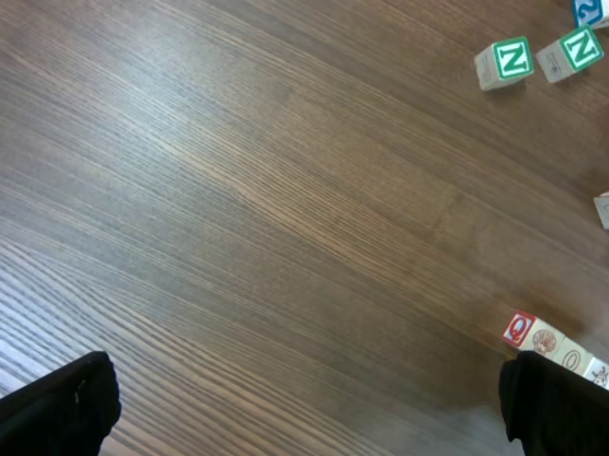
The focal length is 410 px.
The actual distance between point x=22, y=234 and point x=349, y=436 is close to 314mm.
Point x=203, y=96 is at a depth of 334mm.
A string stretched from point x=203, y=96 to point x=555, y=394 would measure 318mm.
